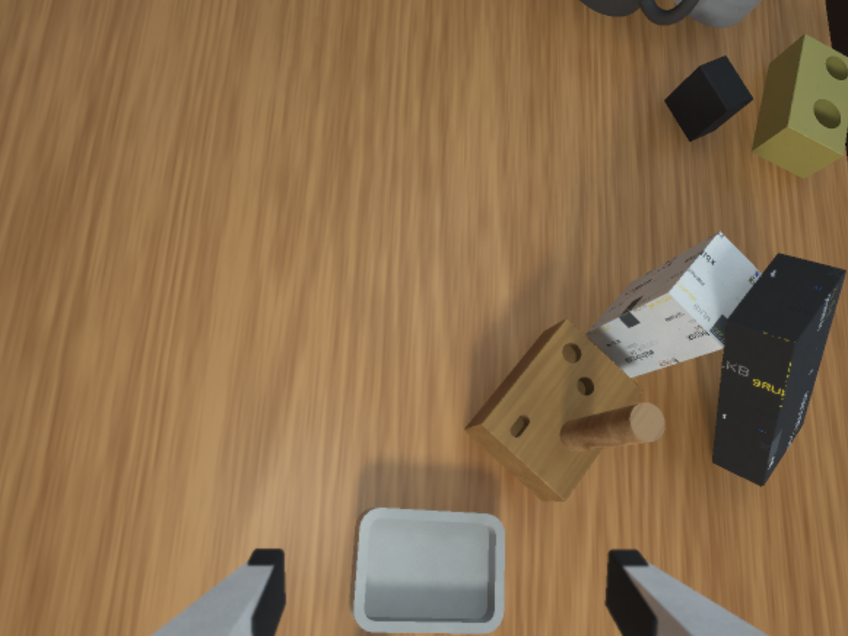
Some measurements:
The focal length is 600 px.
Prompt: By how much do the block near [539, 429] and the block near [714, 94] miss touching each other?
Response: around 19 cm

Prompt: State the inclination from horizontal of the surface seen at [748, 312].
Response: around 42 deg

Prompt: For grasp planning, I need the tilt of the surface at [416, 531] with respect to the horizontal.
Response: around 0 deg

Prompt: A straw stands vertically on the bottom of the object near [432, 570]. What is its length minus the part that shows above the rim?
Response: around 1 cm

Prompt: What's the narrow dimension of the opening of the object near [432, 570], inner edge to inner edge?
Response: around 5 cm

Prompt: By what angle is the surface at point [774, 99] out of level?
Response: around 90 deg

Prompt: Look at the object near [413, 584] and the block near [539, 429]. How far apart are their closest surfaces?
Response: around 3 cm

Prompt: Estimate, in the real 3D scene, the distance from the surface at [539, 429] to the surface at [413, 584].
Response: around 10 cm

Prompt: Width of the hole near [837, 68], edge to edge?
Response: around 2 cm

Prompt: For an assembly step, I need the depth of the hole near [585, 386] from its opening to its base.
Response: around 1 cm

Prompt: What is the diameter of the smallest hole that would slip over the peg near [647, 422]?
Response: around 2 cm

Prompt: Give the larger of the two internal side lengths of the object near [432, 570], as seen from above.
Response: around 7 cm

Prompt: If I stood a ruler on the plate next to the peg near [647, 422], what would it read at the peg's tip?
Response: around 7 cm

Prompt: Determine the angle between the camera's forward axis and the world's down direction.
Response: around 22 deg

